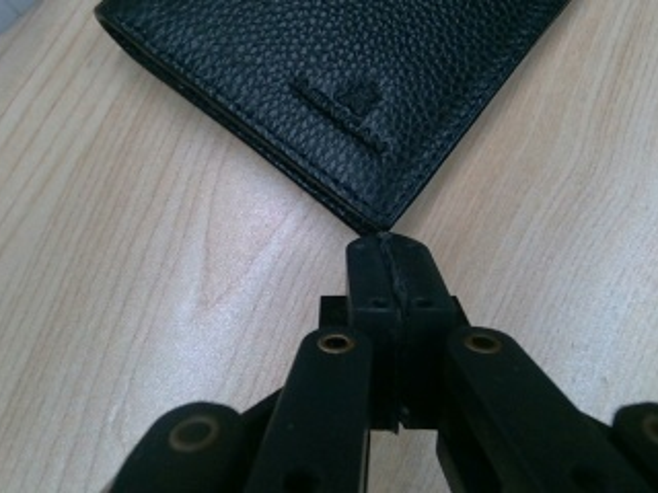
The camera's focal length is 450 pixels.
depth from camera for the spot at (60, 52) 127 millimeters
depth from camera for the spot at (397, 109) 110 millimeters
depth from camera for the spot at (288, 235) 119 millimeters
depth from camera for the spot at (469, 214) 121 millimeters
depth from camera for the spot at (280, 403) 60 millimeters
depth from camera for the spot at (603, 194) 122 millimeters
